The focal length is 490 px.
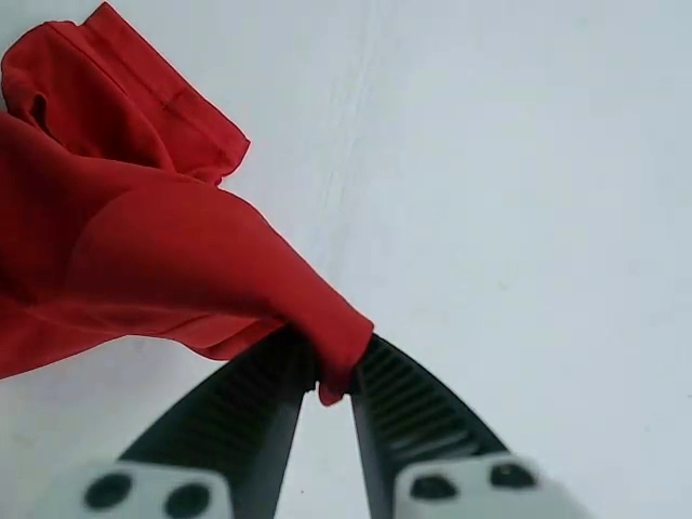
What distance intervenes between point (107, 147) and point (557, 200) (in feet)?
0.890

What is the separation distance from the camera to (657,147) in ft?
1.135

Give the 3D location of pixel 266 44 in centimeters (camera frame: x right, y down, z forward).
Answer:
(-5.2, -12.4, 28.3)

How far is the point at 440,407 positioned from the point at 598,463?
29.1 centimetres

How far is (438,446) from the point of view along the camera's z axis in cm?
8.6

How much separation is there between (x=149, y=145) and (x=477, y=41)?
8.32 inches

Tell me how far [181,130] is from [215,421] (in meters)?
0.208

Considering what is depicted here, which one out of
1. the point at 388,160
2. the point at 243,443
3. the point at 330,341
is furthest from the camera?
the point at 388,160

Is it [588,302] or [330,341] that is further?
[588,302]

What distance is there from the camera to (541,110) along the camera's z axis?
0.325 metres

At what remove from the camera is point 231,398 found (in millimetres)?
99

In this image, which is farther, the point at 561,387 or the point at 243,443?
the point at 561,387

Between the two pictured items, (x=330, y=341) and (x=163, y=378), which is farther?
(x=163, y=378)

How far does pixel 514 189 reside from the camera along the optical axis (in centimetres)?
31.8

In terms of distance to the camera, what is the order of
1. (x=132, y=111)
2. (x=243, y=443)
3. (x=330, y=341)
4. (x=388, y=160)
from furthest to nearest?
(x=388, y=160), (x=132, y=111), (x=330, y=341), (x=243, y=443)

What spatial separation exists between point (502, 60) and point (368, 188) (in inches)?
4.98

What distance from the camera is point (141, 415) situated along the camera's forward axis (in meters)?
0.259

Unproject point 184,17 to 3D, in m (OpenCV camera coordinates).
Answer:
(-0.095, -0.135, 0.273)

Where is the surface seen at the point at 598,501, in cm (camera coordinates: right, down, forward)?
(16.1, 16.0, 32.5)

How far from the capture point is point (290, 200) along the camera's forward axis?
0.282 m

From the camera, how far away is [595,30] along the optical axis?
1.104ft

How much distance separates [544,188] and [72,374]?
29.9cm

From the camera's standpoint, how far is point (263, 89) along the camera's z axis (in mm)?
281
